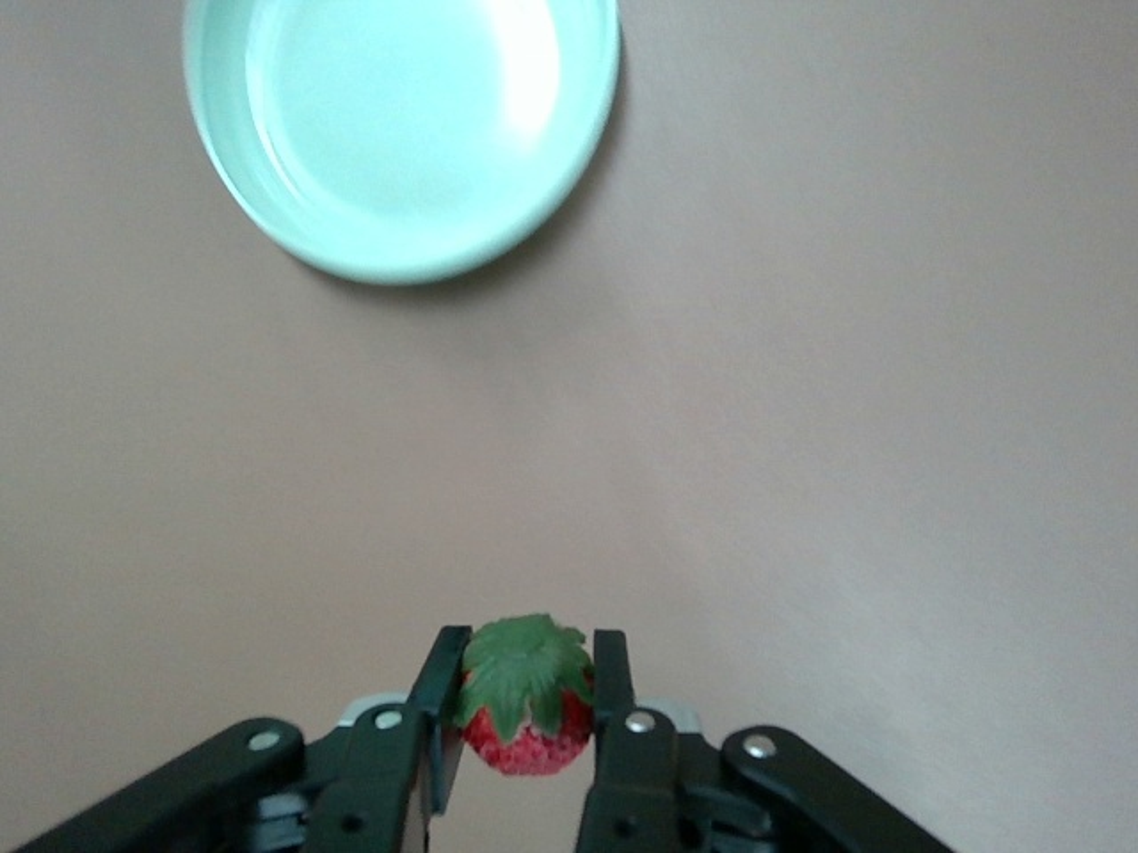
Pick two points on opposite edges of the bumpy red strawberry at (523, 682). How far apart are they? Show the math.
Real span ≈ 3.1 cm
Edge pixels: (523, 617), (523, 773)
Apparent span = 773 − 617 = 156 px
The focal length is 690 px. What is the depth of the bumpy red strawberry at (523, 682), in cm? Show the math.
Depth = focal length × real span ÷ apparent span = 690 × 3.1 ÷ 156 = 13.7 cm
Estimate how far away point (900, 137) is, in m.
0.293
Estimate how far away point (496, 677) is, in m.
0.134
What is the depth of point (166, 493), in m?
0.362
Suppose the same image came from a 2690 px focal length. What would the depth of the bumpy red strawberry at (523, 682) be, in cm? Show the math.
Depth = focal length × real span ÷ apparent span = 2690 × 3.1 ÷ 156 = 53.5 cm
